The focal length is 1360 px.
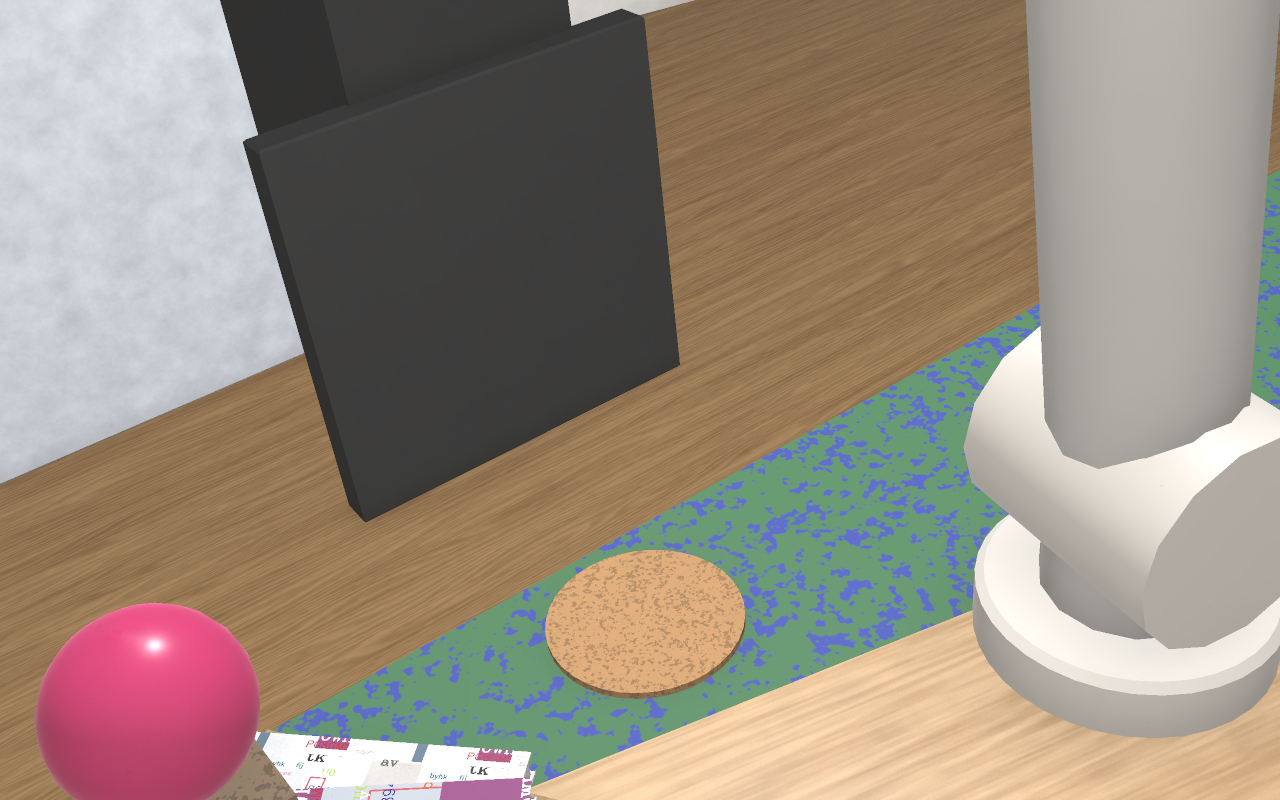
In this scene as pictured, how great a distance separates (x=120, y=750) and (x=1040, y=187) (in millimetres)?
364

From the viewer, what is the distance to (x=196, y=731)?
15.83 inches

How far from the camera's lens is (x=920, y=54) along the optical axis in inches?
136.66

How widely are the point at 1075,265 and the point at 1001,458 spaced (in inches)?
4.89

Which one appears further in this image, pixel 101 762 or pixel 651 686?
pixel 651 686

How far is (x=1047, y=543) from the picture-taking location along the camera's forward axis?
0.591 metres

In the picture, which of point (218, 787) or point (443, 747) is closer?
point (218, 787)

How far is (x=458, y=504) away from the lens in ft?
7.095

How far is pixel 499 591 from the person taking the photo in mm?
1987

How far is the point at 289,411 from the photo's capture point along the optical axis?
2429mm

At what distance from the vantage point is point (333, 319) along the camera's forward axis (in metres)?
1.952

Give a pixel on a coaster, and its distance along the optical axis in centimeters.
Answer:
[645, 624], 67.8 centimeters

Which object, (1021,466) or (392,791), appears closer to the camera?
(392,791)

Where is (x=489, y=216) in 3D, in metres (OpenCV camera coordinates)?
(-0.226, -0.276, 2.037)

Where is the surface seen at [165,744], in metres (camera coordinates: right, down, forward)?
(-0.139, 0.101, 0.397)

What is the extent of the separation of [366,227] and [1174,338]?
1.553 metres

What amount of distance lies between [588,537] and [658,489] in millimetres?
149

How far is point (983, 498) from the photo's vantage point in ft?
2.412
